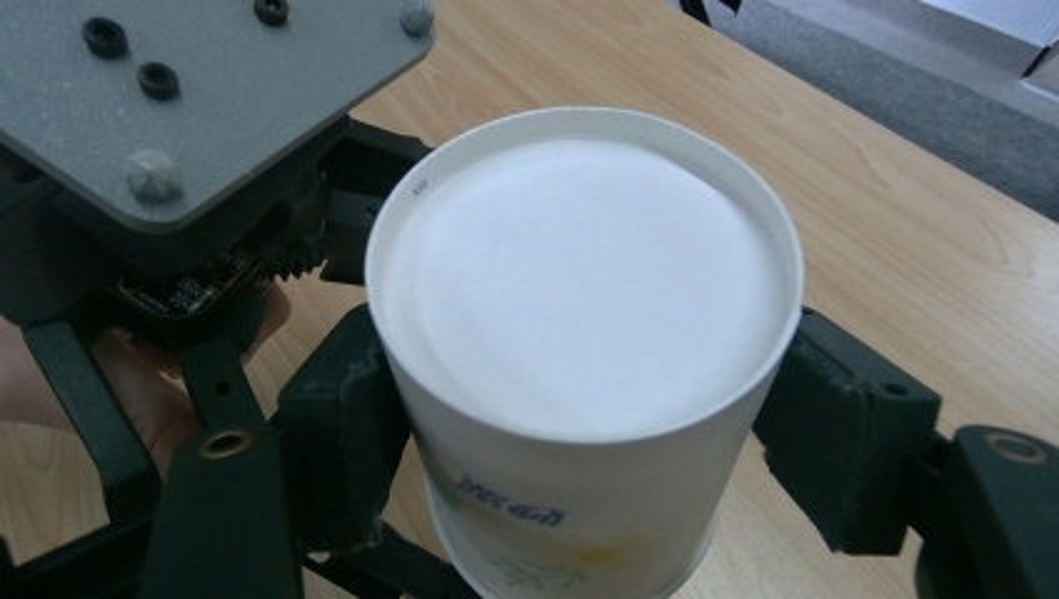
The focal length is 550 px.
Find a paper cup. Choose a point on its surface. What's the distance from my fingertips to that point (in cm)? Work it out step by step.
Where the fingertips would meet: at (571, 330), depth ≈ 11.2 cm
Paper cup: at (585, 275), depth ≈ 7.3 cm
Ahead = object depth - fingertip depth = 7.3 - 11.2 = -3.9 cm
Right of the fingertips ≈ -0.1 cm
Down from the fingertips ≈ -1.0 cm
Total distance = √(ahead² + right² + down²) = √((-3.9)² + (-0.1)² + (-1.0)²) = 4.0 cm
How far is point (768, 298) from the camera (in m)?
0.07
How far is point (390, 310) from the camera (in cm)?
7.0
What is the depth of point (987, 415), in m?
0.24
